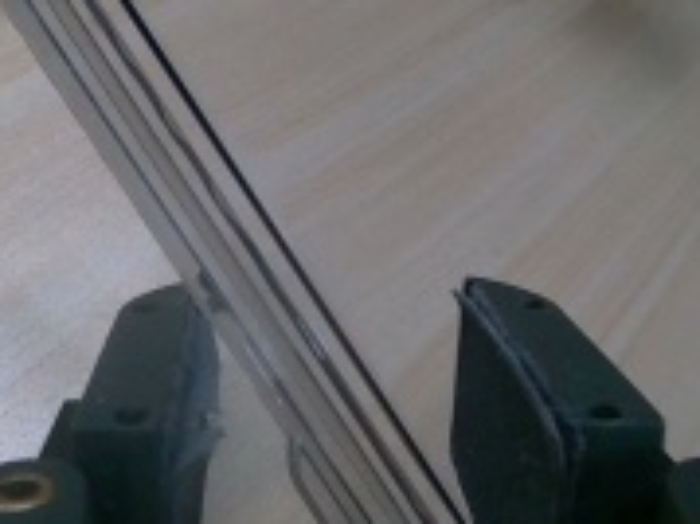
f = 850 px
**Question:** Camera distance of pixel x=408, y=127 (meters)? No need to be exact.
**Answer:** I'd say 0.17 m.

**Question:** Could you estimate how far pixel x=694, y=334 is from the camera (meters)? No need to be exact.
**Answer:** Somewhere near 0.18 m.

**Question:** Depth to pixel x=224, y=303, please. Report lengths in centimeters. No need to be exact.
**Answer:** About 13 cm from the camera.

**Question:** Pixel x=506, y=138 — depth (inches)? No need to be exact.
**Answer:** The camera is 7 in from pixel x=506, y=138.

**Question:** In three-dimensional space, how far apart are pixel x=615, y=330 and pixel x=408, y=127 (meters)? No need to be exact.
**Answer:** Close to 0.06 m.

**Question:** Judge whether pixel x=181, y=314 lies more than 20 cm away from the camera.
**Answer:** No.

